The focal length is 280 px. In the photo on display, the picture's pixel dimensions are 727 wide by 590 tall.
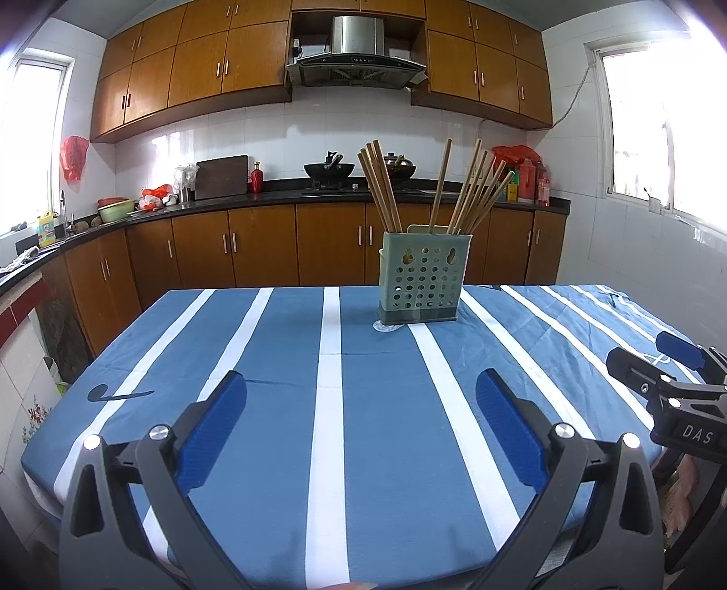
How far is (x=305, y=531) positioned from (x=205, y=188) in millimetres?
2116

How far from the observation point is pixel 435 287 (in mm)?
413

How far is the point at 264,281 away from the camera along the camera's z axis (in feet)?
4.985

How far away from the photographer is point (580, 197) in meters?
1.473

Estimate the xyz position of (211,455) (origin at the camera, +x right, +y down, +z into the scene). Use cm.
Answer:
(-5.1, 5.4, 7.2)

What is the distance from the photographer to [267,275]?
59.41 inches

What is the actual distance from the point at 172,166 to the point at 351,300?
209.2 cm

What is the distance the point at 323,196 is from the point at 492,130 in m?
1.627

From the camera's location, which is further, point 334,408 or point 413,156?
point 413,156

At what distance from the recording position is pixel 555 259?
1.759m

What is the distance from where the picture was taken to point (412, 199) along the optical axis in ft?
4.811

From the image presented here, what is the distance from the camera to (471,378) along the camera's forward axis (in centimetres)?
30.5

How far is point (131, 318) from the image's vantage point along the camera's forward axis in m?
1.304

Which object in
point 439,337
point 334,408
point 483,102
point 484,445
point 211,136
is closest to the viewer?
point 484,445

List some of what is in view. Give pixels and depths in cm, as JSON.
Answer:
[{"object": "green perforated utensil holder", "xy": [425, 277], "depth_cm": 40.2}, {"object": "stove", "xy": [327, 184], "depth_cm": 160.4}]

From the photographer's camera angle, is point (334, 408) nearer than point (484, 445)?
No

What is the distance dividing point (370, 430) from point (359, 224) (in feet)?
4.400

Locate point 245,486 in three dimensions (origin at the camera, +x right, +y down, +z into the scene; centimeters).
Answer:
(-9.4, 15.2, 16.8)
